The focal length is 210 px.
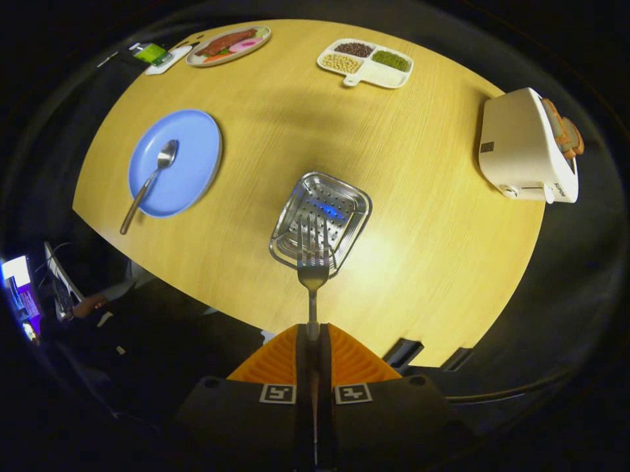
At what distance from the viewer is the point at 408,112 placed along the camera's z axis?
262 mm

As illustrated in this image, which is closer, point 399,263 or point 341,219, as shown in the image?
point 341,219

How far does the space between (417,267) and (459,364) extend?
30.0 cm

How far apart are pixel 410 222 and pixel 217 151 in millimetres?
295

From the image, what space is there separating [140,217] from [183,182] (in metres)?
0.13

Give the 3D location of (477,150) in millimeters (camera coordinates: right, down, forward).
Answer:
(273, -171, 258)

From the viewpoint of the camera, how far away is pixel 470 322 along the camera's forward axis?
293 mm

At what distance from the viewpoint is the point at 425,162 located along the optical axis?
0.27 metres

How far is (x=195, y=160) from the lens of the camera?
284mm

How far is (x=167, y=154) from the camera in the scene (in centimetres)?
27.7

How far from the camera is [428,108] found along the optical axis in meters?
0.26

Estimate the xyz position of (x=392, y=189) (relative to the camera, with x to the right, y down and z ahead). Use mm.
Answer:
(105, -74, 276)

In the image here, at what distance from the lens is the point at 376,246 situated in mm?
286

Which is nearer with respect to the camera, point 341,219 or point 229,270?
point 341,219

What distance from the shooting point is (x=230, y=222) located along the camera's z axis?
11.62 inches

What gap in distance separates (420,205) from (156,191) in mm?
425

